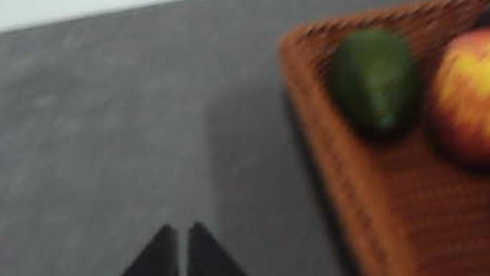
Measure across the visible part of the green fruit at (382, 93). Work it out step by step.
Real span ≈ 7.0 cm
Endpoints: (349, 35), (404, 130)
Span in pixels = √((404 - 349)² + (130 - 35)²) = 110 px
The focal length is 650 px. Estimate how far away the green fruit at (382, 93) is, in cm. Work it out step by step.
Distance = focal length · real span / span in pixels = 650 · 7.0 / 110 = 41.4 cm
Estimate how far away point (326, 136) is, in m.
0.331
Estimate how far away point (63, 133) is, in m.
0.510
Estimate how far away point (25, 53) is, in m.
0.693
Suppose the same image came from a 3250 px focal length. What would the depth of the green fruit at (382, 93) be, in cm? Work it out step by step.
Distance = focal length · real span / span in pixels = 3250 · 7.0 / 110 = 206.8 cm
